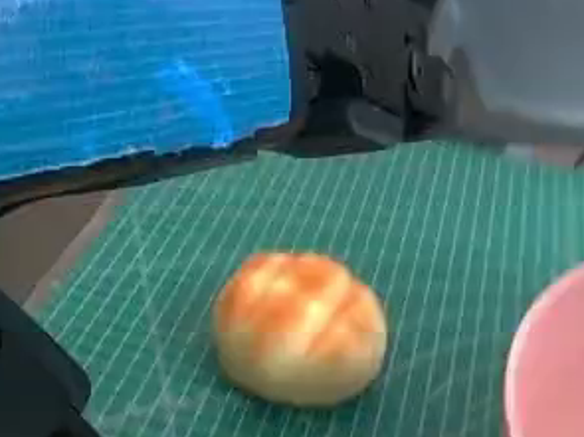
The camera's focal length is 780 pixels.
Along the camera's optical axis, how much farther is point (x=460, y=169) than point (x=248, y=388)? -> 17.0 cm
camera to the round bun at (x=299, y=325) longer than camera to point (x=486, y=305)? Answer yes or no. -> No
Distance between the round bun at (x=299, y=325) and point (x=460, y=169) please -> 22.8 cm
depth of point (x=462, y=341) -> 38.5 cm
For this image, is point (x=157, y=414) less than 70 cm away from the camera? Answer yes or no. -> Yes
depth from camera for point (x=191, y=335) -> 37.3 cm
